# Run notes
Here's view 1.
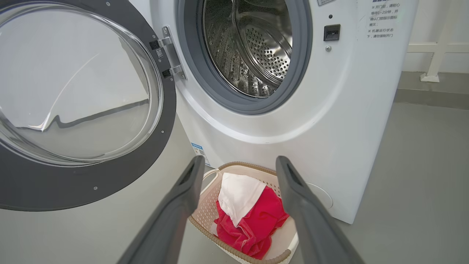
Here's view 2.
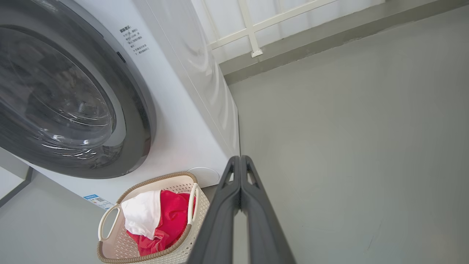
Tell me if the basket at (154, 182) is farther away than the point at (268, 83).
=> no
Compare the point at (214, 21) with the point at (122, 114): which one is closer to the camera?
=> point at (122, 114)
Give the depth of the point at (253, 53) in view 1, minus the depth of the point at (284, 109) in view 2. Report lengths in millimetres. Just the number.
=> -117
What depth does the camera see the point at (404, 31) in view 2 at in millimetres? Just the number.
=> 838
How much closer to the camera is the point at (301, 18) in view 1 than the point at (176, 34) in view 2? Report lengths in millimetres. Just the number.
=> 121
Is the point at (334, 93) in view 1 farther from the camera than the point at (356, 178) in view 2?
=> no
